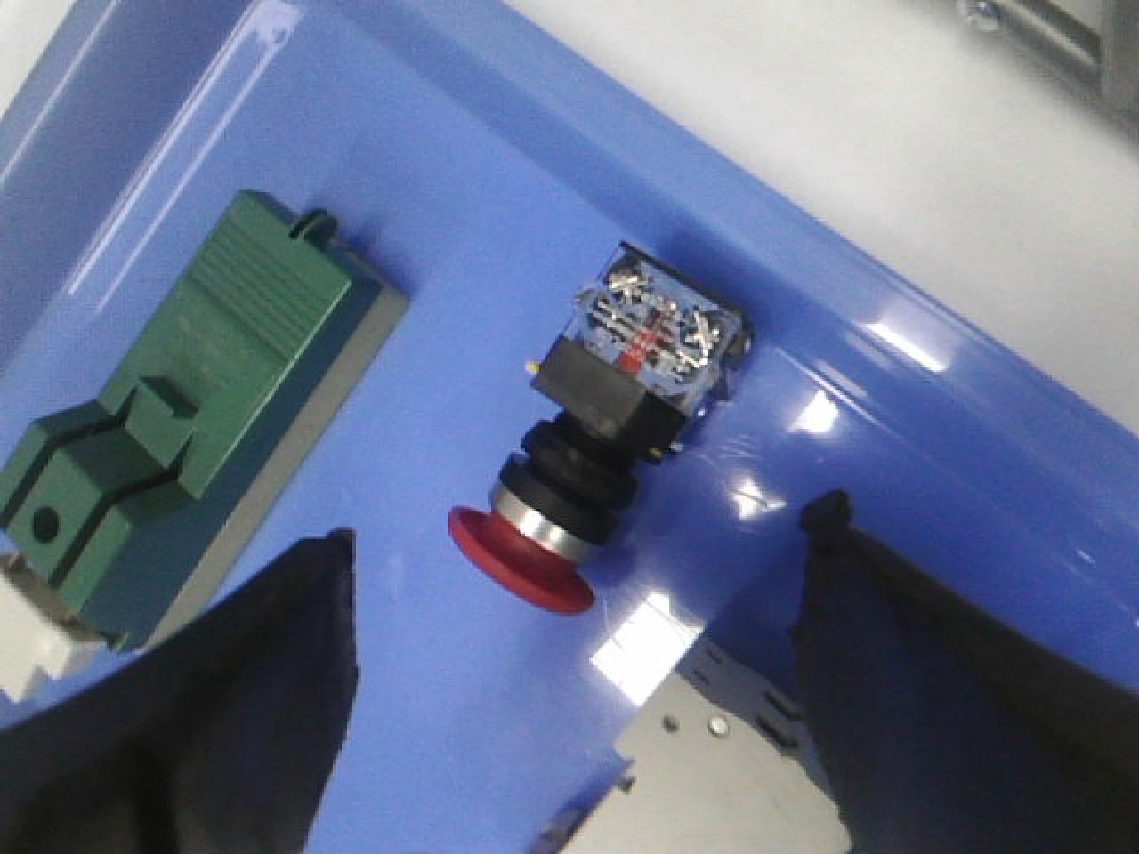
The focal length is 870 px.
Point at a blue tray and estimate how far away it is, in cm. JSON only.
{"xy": [476, 159], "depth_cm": 23.7}
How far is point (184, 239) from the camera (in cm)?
26.7
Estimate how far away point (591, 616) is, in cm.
21.7
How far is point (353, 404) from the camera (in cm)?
24.2
